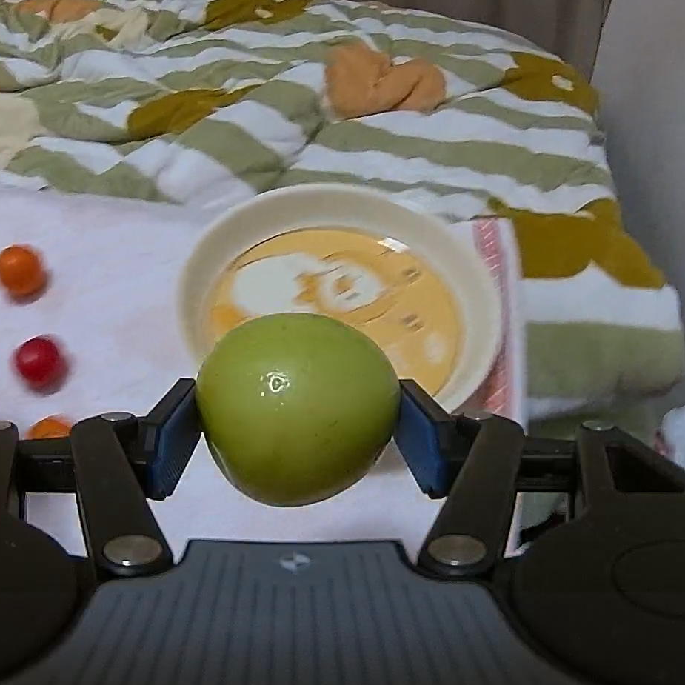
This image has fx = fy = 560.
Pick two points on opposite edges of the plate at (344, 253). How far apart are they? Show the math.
Physical size ≈ 19.8 cm
Opposite edges: (188, 258), (501, 317)
Size in the image = sqrt((501 - 188)^2 + (317 - 258)^2) = 319 px
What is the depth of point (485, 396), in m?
0.310
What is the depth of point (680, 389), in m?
0.701
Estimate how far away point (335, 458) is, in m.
0.112
